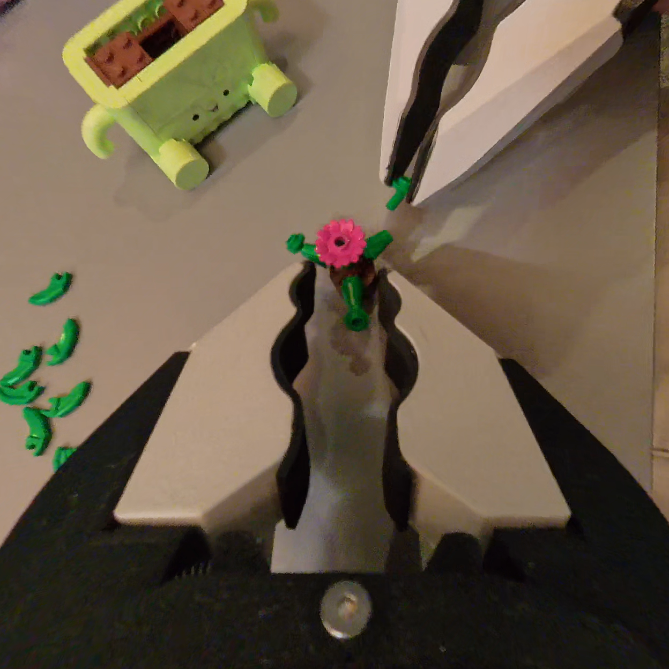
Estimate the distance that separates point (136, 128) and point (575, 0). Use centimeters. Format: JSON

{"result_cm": 14.3}

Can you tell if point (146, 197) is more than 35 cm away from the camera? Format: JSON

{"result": false}

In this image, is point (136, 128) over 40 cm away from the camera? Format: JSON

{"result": false}

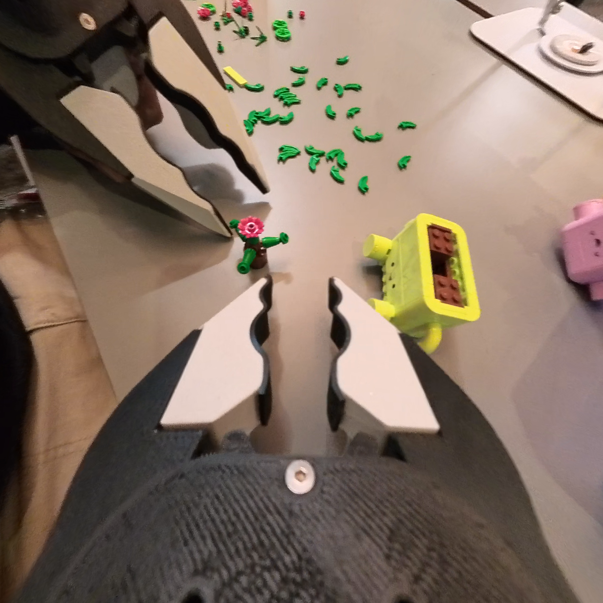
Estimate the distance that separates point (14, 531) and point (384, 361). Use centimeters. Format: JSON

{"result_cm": 21.7}

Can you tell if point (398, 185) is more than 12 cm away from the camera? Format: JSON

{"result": true}

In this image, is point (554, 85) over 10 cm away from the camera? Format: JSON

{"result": true}

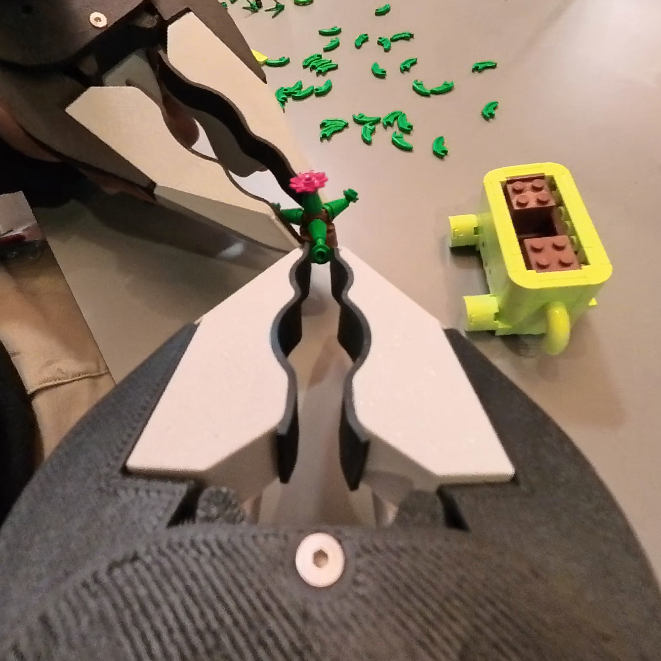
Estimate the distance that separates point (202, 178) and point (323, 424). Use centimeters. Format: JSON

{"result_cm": 11.1}

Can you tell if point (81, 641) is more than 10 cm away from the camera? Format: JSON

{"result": false}

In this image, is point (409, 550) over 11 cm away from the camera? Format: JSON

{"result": false}

